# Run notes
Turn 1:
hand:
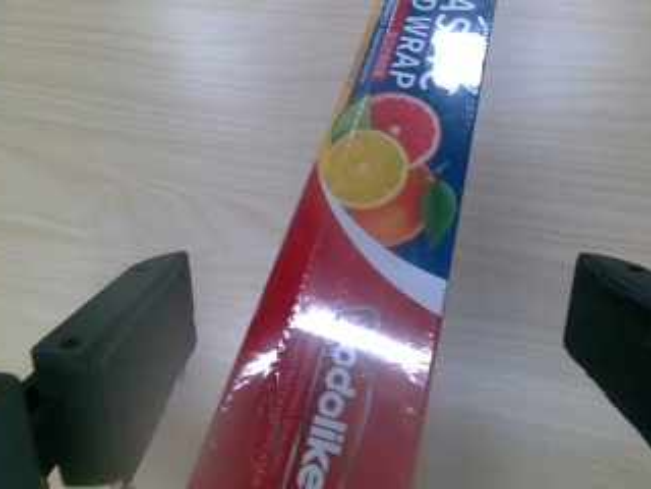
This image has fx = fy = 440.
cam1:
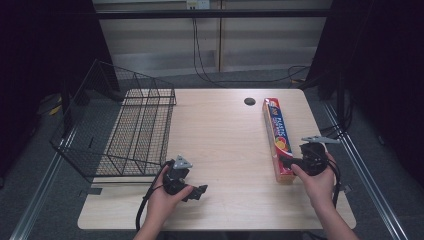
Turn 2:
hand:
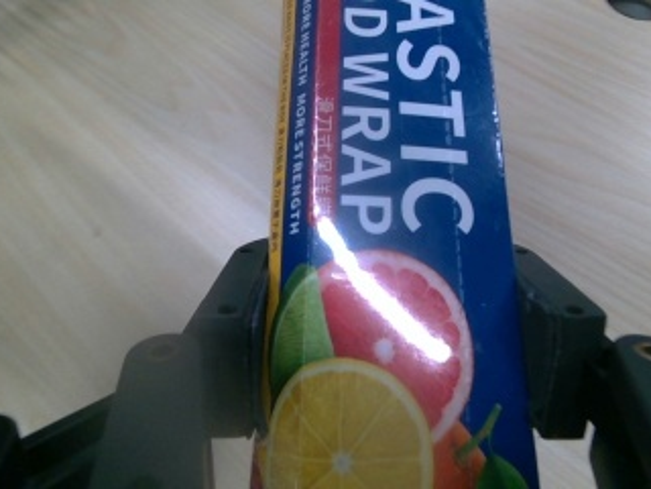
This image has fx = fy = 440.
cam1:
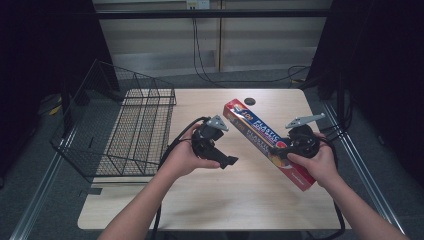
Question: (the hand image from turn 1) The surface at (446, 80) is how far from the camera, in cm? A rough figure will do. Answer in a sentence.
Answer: The range from the camera to the surface at (446, 80) is 16 centimeters.

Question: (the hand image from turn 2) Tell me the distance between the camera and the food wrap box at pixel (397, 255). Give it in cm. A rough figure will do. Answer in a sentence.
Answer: The food wrap box at pixel (397, 255) is at a depth of 7 centimeters.

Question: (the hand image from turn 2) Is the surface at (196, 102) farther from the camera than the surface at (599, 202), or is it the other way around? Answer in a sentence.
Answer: Ranking the surface at (196, 102) and the surface at (599, 202) by depth, the farther comes out as the surface at (196, 102).

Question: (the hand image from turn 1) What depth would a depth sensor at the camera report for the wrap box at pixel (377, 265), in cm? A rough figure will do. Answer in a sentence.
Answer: From where the picture was taken, the wrap box at pixel (377, 265) is about 12 centimeters away.

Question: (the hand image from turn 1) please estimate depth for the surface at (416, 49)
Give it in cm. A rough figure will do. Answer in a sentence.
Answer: Looking through the camera, the surface at (416, 49) is about 17 centimeters away.

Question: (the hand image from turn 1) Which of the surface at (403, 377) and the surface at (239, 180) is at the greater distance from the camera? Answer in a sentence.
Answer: Between the surface at (403, 377) and the surface at (239, 180), the greater distance from the camera belongs to the surface at (239, 180).

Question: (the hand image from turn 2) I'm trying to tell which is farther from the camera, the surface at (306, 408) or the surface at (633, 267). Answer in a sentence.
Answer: Between the surface at (306, 408) and the surface at (633, 267), the more distant from the lens is the surface at (633, 267).

